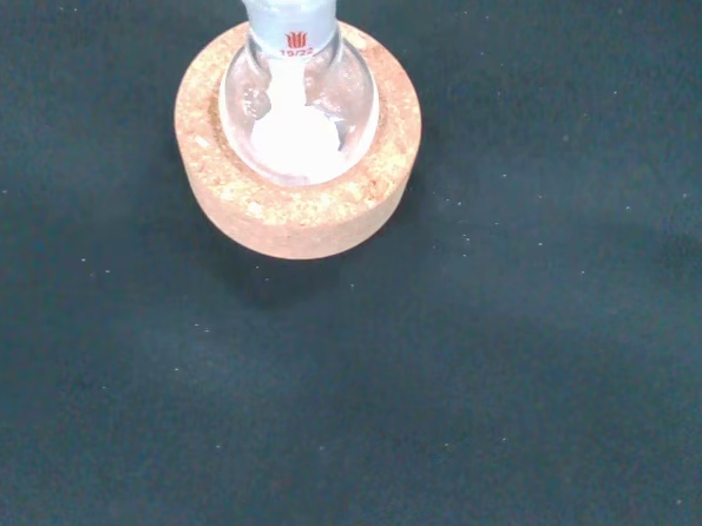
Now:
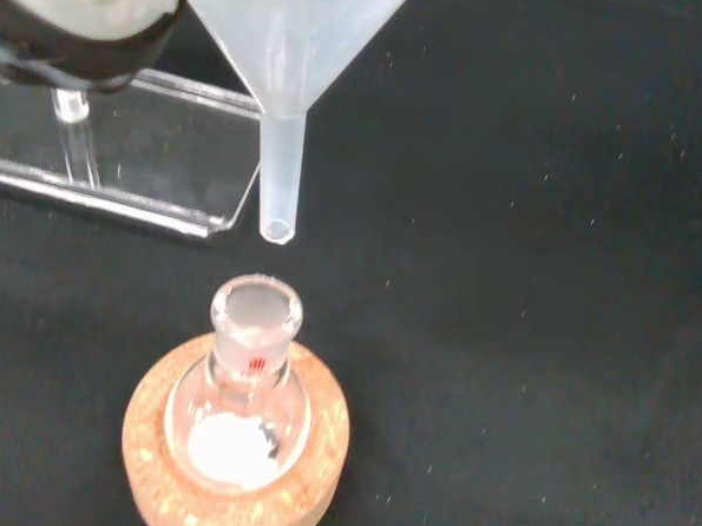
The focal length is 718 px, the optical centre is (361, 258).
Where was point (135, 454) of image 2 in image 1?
[190, 141]
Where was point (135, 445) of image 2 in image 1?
[189, 131]
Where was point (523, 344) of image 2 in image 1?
[619, 44]
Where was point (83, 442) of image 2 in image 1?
[135, 136]
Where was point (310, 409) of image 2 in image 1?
[378, 102]
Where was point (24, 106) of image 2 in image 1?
out of view
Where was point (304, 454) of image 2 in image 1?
[372, 149]
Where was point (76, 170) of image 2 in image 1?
out of view
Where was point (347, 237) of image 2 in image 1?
out of view
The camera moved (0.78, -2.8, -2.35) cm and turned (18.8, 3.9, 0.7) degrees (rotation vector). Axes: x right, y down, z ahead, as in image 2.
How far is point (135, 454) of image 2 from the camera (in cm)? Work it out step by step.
Same point in image 1: (190, 141)
Lens distortion: small
Without the rotation = (190, 141) rotated by (-18.8, -3.9, -0.7) degrees = (137, 381)
Disparity in y = 381 − 454 = -73 px
Pixels from centre = 381 − 258 = 123 px
Depth = (focal length × move down − pixels from centre × move ahead) / disparity = (718 × (-2.8) − 123 × (-2.35)) / (-73) = (-2010.4 − (-289.05)) / (-73) = -1721.35 / (-73) = 23.6 cm
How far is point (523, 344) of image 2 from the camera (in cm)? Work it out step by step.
Same point in image 1: (619, 44)
Lens distortion: small
Without the rotation = (619, 44) rotated by (-18.8, -3.9, -0.7) degrees = (554, 285)
Disparity in y = 285 − 344 = -59 px
Pixels from centre = 285 − 258 = 27 px
Depth = (focal length × move down − pixels from centre × move ahead) / disparity = (718 × (-2.8) − 27 × (-2.35)) / (-59) = (-2010.4 − (-63.45)) / (-59) = -1946.95 / (-59) = 33.0 cm
